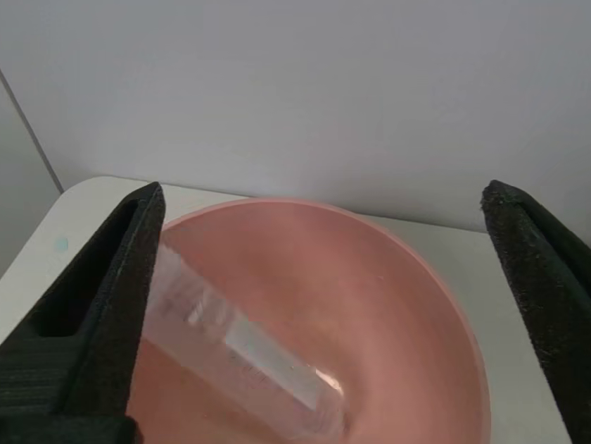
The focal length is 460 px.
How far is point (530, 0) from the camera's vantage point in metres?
0.185

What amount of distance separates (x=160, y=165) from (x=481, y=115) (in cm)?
19.7

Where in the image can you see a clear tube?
(243, 352)

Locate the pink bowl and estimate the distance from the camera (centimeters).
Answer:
(369, 285), 21.2 centimeters

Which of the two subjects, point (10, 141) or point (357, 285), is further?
point (10, 141)

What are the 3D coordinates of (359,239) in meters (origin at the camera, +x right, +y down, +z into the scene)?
(0.029, 0.008, 0.203)

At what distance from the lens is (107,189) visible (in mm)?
312

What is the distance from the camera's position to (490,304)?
0.866 ft

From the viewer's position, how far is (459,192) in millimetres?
276

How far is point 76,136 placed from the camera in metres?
0.287

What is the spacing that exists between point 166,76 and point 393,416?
202 mm

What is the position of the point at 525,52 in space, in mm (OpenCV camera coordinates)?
(103, -76, 202)

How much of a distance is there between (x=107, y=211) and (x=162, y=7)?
0.478 ft

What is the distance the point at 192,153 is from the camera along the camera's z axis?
0.284 meters

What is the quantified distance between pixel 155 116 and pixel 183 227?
97 millimetres

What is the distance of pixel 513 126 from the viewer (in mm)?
234

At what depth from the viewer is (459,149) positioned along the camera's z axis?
25.1 cm

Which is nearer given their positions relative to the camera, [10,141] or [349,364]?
[349,364]

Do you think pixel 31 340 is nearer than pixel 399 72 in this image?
Yes
